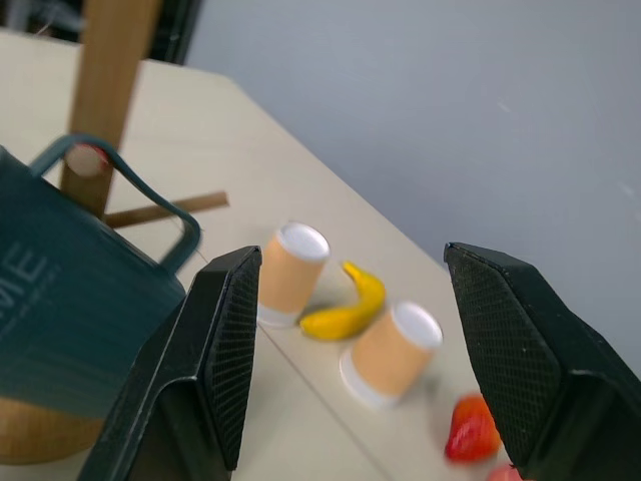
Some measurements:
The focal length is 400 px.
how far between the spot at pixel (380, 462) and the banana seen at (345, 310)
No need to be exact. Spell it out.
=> fourteen centimetres
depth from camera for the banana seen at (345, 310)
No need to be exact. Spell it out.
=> forty centimetres
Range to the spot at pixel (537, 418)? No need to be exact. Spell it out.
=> six centimetres
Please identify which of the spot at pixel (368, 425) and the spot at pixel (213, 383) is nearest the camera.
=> the spot at pixel (213, 383)
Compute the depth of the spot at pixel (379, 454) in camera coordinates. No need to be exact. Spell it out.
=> thirty-two centimetres
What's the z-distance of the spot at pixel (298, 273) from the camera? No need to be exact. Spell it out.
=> thirty-five centimetres
